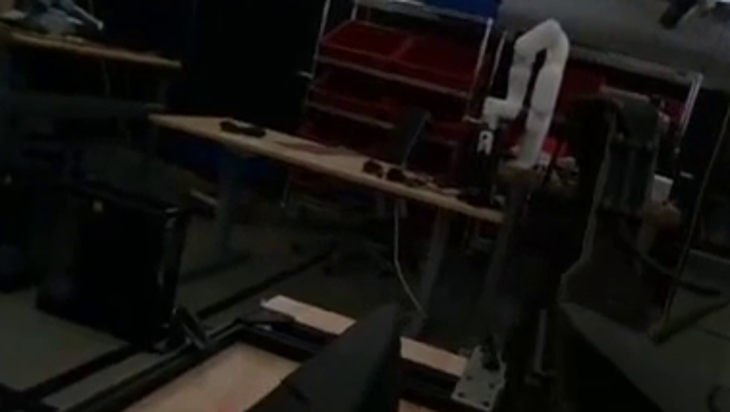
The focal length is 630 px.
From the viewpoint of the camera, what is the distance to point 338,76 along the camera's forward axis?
12.887ft

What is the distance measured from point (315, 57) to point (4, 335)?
232.5 cm

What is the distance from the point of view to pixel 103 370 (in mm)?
2296

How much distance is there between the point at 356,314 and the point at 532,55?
1.395 metres

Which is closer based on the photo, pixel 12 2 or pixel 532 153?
pixel 532 153

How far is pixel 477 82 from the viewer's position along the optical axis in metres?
3.773

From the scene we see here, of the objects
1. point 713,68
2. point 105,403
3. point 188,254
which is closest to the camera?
point 105,403

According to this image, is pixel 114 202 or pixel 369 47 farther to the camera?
pixel 369 47

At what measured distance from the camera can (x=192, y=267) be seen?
10.187 ft

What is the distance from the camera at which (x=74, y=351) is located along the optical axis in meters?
2.368

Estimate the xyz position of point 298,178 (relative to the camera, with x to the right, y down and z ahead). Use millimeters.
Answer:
(-394, -162, 3875)

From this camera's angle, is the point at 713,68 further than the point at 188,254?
Yes

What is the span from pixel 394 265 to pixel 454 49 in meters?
1.421

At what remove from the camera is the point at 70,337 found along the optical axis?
2457 mm

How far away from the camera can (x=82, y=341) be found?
96.66 inches

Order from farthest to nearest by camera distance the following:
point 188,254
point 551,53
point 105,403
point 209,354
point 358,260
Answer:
point 358,260
point 188,254
point 551,53
point 209,354
point 105,403

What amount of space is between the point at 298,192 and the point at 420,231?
89.0cm

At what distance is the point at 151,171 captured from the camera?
3.873 metres

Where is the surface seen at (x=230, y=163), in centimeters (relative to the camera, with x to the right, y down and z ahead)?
(-73.9, -23.5, 359.9)

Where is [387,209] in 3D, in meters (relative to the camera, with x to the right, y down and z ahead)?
(0.134, 0.024, 3.564)

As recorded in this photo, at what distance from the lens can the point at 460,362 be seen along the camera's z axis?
87.3 centimetres

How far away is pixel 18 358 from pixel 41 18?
7.233 feet

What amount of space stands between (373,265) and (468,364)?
2.770 metres
